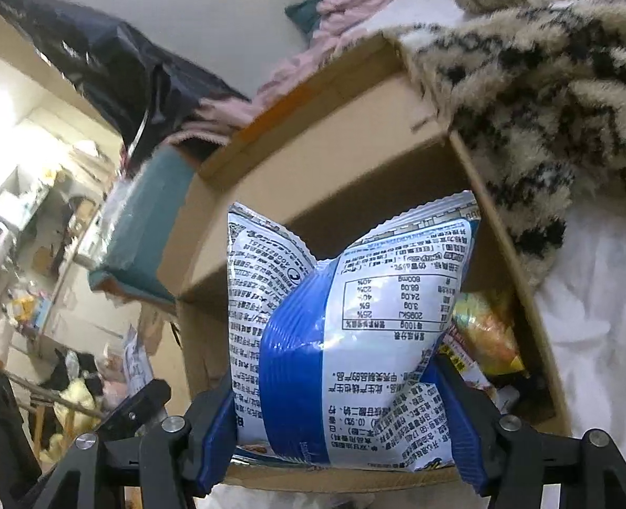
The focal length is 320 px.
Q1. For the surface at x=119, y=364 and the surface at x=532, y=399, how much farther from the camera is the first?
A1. 179.4 centimeters

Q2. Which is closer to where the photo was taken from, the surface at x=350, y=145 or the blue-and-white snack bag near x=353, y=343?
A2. the blue-and-white snack bag near x=353, y=343

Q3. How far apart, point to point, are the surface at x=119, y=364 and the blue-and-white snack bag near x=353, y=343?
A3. 249.1 centimeters

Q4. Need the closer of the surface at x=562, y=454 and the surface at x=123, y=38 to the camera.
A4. the surface at x=562, y=454

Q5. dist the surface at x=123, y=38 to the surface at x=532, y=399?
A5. 117.3 centimeters

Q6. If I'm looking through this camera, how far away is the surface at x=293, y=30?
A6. 123.9 centimeters

